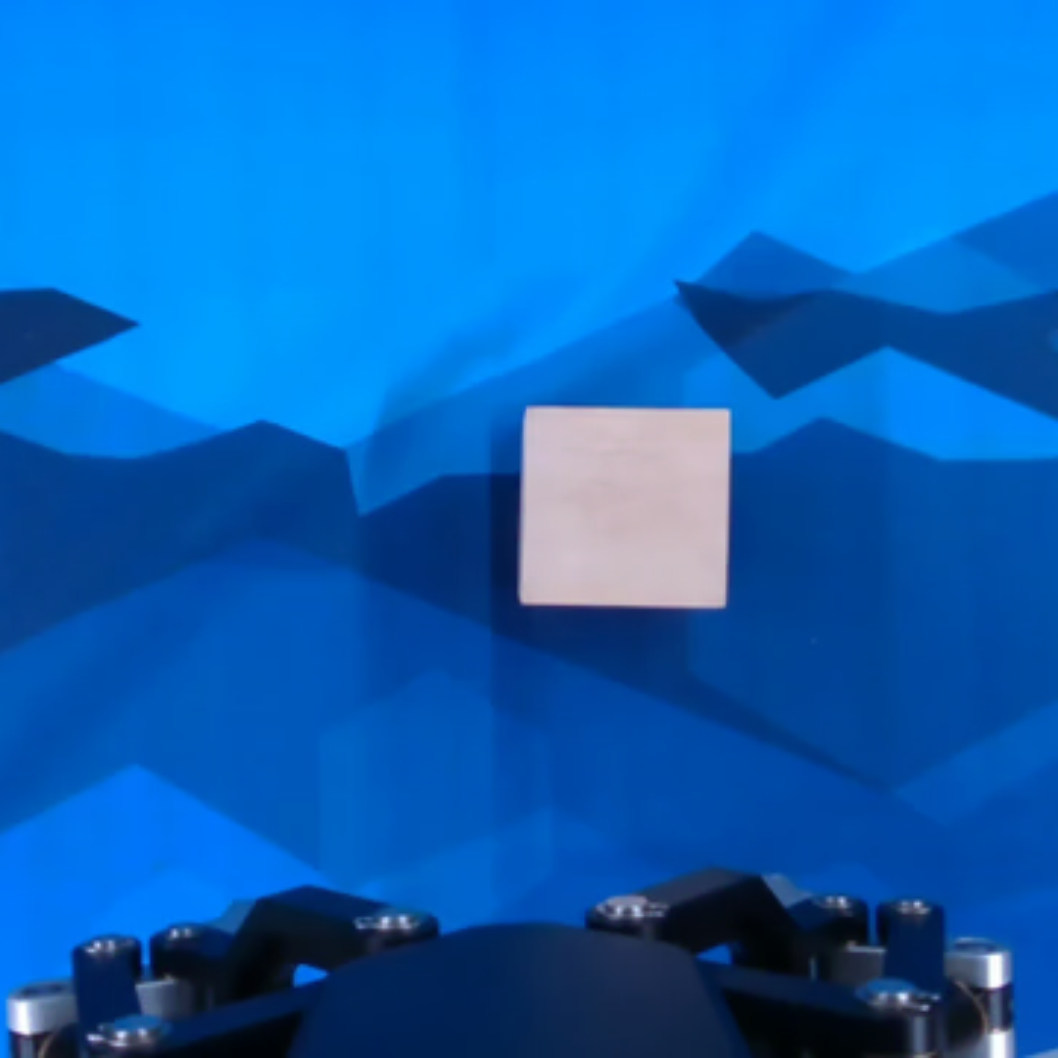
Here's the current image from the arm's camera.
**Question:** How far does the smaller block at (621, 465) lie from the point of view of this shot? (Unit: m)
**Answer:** 0.391 m

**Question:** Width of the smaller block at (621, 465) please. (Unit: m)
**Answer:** 0.061 m

